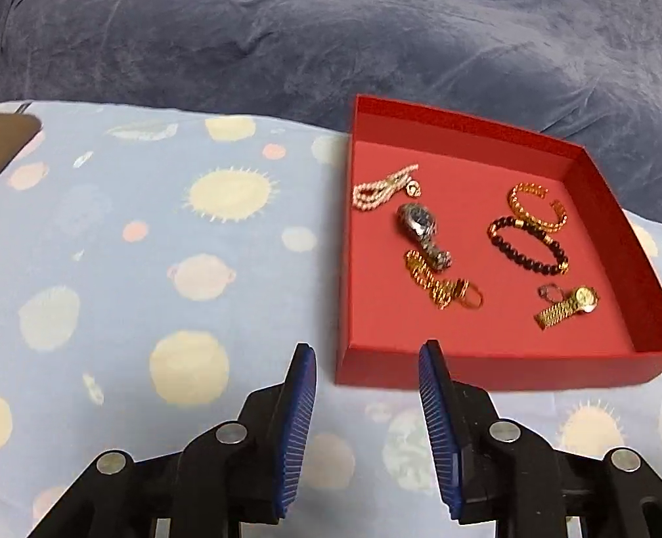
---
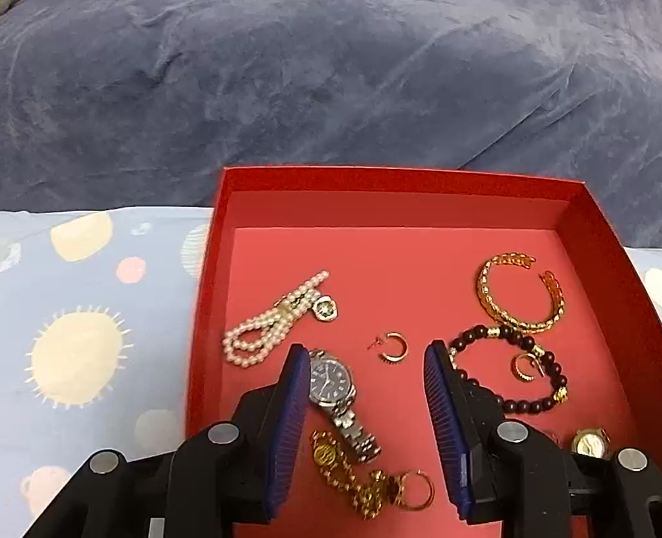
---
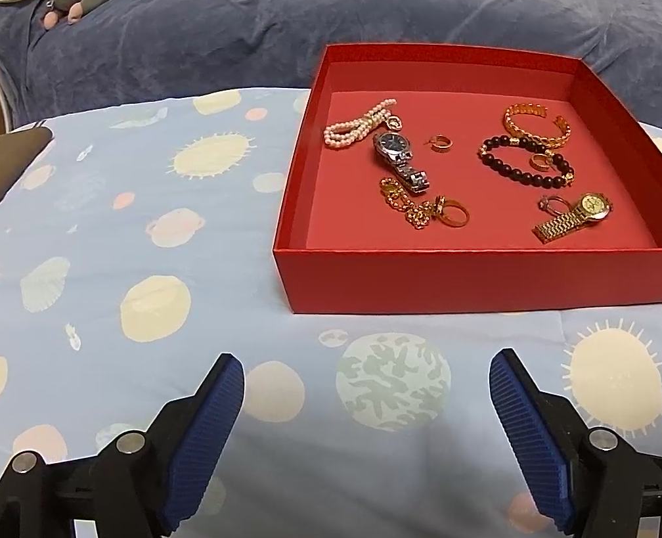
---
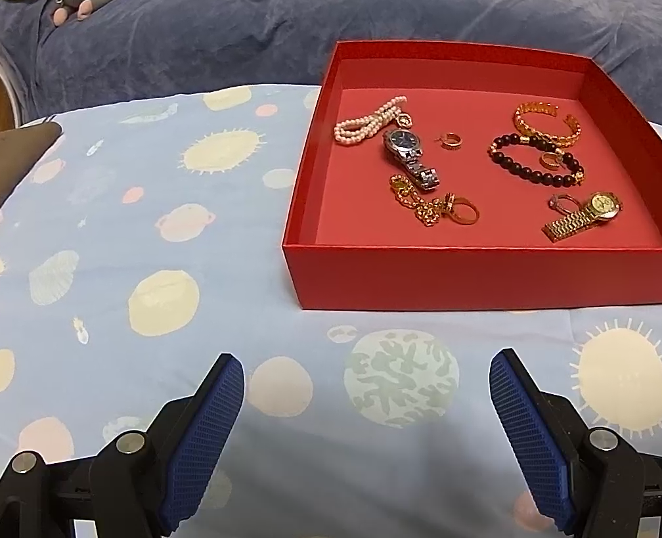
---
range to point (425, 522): 13.9 cm
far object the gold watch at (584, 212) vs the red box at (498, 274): the gold watch
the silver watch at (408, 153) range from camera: 26.1 cm
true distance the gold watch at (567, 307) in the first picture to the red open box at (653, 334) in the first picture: 7.6 cm
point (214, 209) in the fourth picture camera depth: 26.3 cm
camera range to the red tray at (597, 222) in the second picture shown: 22.6 cm
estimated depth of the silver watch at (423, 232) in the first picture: 28.3 cm
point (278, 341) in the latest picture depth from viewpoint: 19.9 cm
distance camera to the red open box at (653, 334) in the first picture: 23.4 cm
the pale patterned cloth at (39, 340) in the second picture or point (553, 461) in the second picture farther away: the pale patterned cloth at (39, 340) in the second picture
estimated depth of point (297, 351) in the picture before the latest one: 19.5 cm
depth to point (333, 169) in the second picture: 22.7 cm
